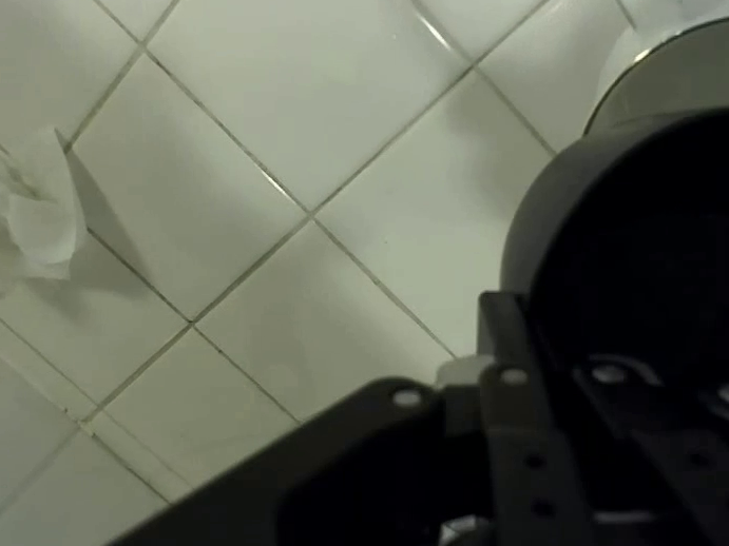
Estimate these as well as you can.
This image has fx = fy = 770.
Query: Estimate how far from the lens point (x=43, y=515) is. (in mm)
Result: 485 millimetres, roughly.
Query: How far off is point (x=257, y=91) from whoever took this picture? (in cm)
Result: It's about 35.8 centimetres away.
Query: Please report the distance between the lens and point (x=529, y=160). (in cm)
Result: Depth: 33.7 centimetres.
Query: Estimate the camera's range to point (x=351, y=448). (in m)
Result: I'd estimate 0.108 metres.
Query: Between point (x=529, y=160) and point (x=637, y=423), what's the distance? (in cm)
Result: roughly 24.1 centimetres
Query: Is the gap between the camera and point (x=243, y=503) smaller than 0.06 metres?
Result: no
